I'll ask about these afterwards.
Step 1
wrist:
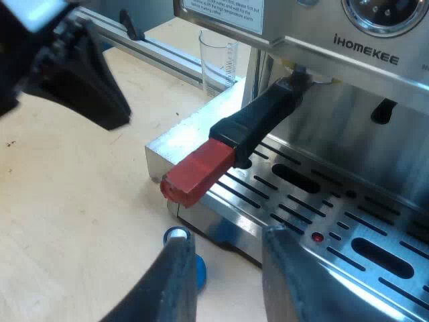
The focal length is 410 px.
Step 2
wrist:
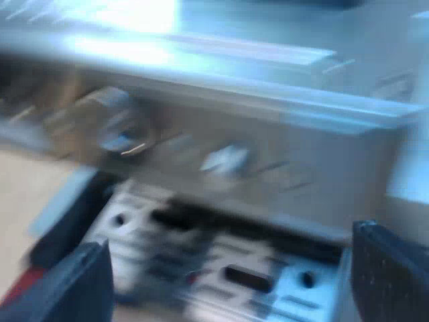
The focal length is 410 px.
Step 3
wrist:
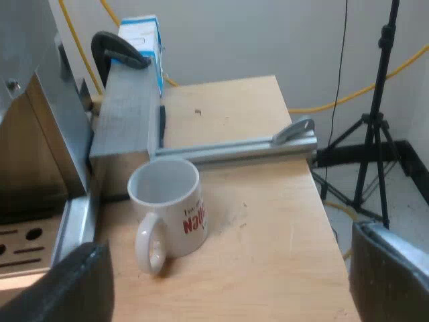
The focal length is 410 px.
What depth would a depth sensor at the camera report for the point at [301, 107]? 1.483m
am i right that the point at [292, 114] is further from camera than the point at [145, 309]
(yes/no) yes
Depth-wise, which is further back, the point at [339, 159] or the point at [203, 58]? the point at [339, 159]
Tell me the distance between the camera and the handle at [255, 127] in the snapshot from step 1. 0.266m
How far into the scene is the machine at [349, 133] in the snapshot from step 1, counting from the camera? 0.408m
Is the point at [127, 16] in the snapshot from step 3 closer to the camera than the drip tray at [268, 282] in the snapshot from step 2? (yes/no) no
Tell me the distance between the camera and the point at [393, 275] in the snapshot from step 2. 0.087m
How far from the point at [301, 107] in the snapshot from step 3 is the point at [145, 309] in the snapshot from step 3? 1.166m
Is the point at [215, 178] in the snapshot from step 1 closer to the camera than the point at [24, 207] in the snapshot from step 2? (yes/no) yes
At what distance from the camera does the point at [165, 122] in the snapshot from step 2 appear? 0.225m
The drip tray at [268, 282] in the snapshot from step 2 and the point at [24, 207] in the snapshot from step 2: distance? 0.370m
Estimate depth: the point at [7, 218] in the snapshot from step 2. 0.567m
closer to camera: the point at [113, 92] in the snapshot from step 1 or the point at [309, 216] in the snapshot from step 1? the point at [113, 92] in the snapshot from step 1
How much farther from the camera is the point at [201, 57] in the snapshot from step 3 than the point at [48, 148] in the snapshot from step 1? 0.781m
